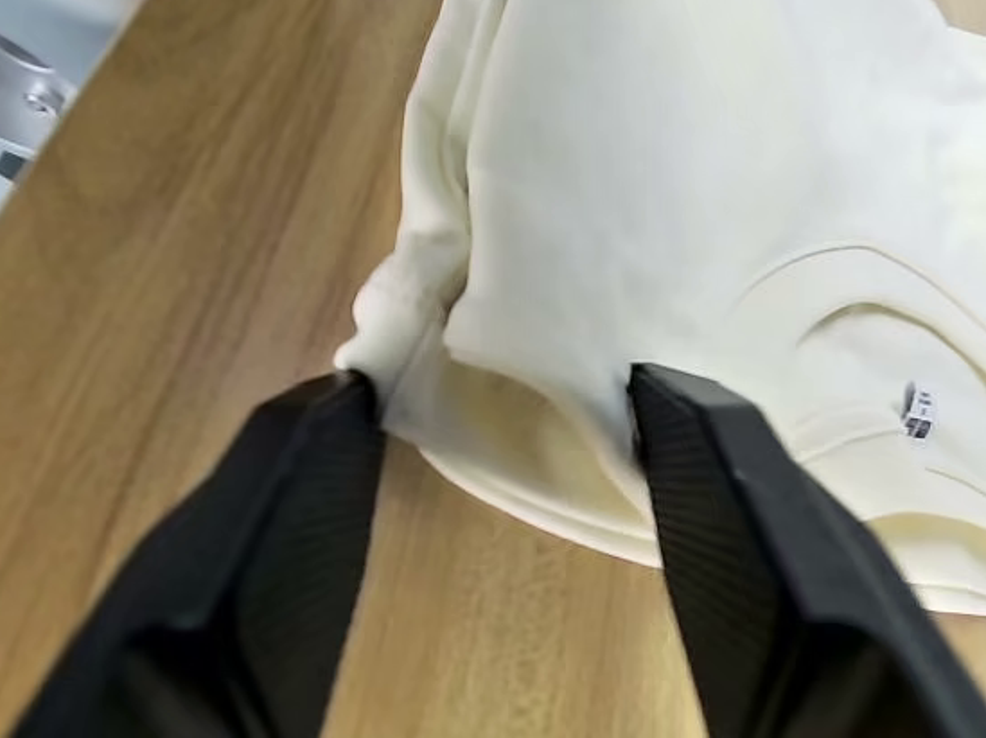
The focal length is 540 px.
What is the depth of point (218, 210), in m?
0.106
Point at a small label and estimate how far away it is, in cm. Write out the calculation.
Location: (920, 413)
Edge pixels: (918, 386), (918, 439)
Span in the image = 439 − 386 = 53 px
Physical span ≈ 1.5 cm
Distance = focal length × physical span ÷ span in the image = 540 × 1.5 ÷ 53 = 15.3 cm
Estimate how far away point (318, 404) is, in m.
0.079
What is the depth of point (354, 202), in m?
0.115
